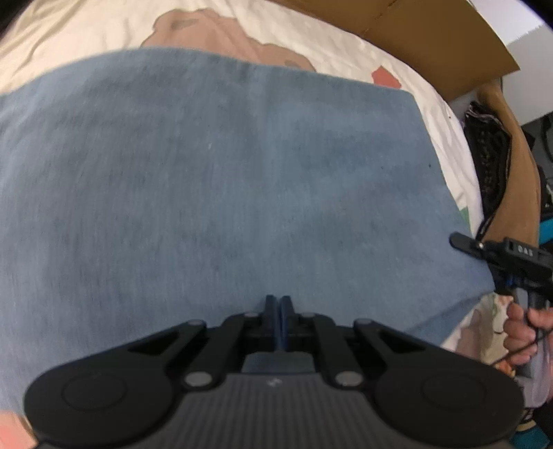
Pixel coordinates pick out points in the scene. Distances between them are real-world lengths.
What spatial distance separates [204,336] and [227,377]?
0.031m

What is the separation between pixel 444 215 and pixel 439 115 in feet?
0.701

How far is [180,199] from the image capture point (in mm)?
146

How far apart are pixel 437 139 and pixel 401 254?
230 millimetres

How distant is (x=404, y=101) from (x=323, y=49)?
122mm

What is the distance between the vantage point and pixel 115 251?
0.124 m

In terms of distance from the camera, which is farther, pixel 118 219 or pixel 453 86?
pixel 453 86

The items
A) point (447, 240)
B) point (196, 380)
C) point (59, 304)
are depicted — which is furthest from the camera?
point (447, 240)

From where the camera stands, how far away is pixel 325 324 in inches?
3.84

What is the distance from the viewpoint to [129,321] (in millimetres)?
122

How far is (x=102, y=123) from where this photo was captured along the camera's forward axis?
0.119m

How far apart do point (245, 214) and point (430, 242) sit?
185 mm

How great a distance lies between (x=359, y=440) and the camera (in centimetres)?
3.8

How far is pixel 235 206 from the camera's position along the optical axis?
0.161 meters

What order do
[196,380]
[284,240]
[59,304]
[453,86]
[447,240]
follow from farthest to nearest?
[453,86]
[447,240]
[284,240]
[59,304]
[196,380]

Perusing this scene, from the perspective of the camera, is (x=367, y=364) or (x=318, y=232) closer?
(x=367, y=364)

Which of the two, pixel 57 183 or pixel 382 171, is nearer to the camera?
pixel 57 183

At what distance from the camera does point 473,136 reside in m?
0.312

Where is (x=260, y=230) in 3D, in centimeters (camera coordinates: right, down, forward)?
(-0.8, -0.9, 16.7)

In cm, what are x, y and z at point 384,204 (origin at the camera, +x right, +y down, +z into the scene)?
(10.1, -3.7, 21.7)

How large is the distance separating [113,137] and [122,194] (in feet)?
0.122

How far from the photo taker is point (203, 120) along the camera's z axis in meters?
0.158

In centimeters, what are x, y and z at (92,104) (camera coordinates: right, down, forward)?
(-11.3, -8.8, 11.3)
